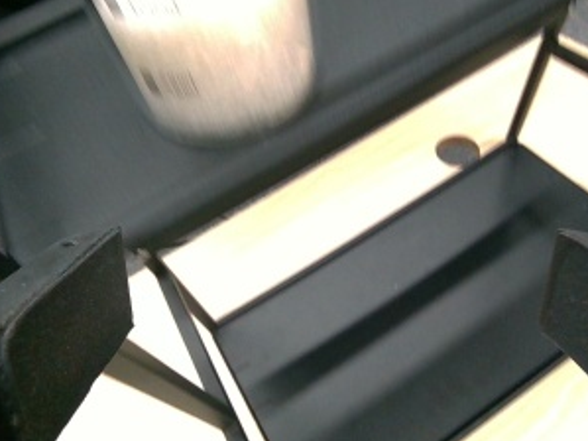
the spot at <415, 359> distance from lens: 39.5 centimeters
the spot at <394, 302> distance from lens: 42.8 centimeters
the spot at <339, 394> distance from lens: 38.9 centimeters
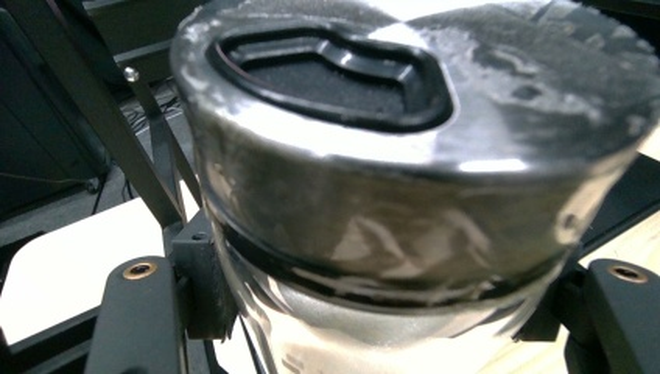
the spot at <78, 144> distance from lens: 126.5 centimeters
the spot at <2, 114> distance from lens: 111.8 centimeters
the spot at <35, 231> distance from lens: 127.1 centimeters
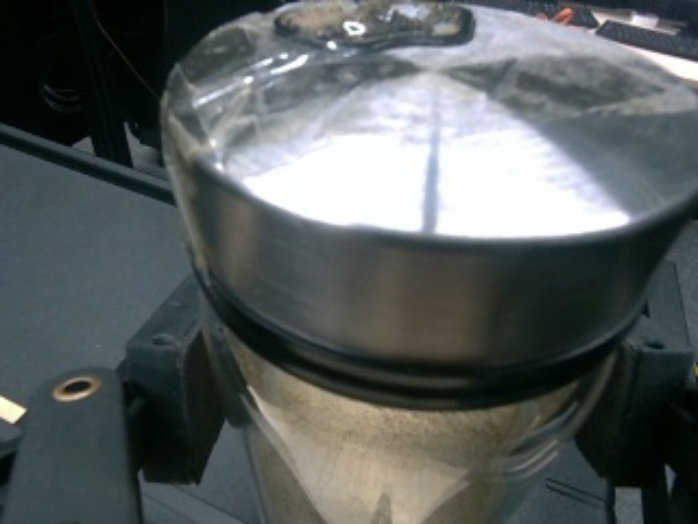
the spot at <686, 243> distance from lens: 179.9 centimeters
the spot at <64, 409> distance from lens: 6.2 centimeters
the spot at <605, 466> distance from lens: 7.8 centimeters
